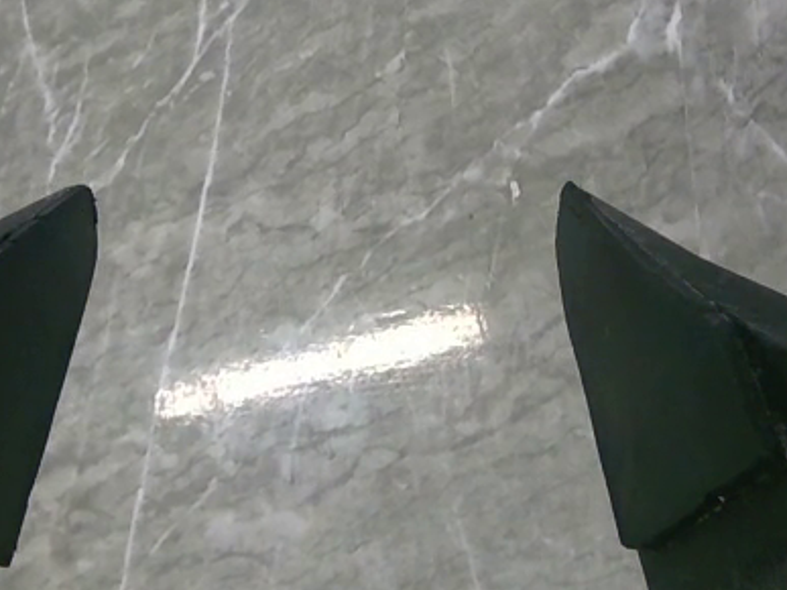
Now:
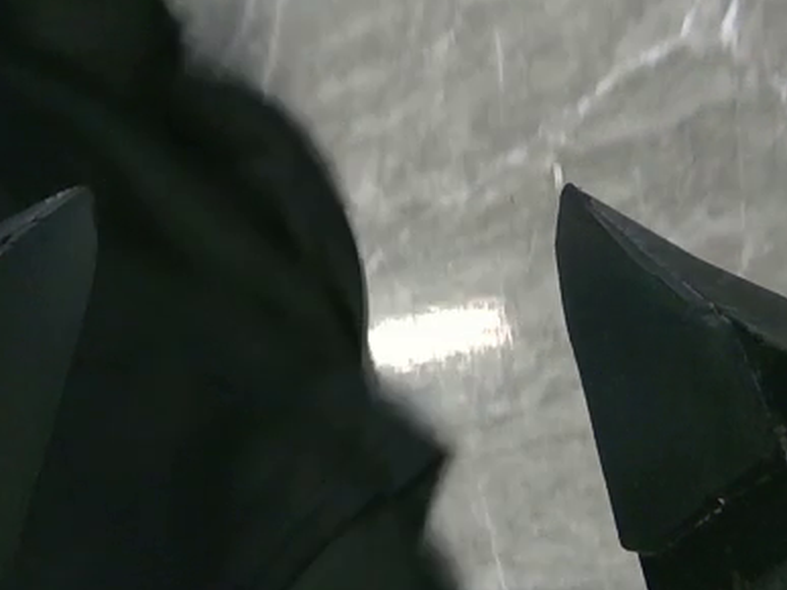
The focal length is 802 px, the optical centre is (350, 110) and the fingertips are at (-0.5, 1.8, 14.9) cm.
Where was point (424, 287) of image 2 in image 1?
[388, 310]
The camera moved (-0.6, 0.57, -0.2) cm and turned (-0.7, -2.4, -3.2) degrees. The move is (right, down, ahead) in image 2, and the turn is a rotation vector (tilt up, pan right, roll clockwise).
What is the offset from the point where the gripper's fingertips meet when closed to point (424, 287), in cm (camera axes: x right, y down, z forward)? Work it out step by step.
In image 1: (388, 310)
Lens distortion: small, but the point shifts too little to triangulate reliably
Depth by eye ≈ 34.2 cm
Right of the camera = (x − centre x) × depth / focal length = (424 − 350) × 34.2 / 802 = 3.2 cm
Down from the camera = (y − centre y) × depth / focal length = (287 − 110) × 34.2 / 802 = 7.5 cm
Offset = (right, down, depth) − fingertips = (3.2, 7.5, 34.2) − (-0.5, 1.8, 14.9) = (3.7, 5.7, 19.3) cm
Would closing now pinch that exact spot? no
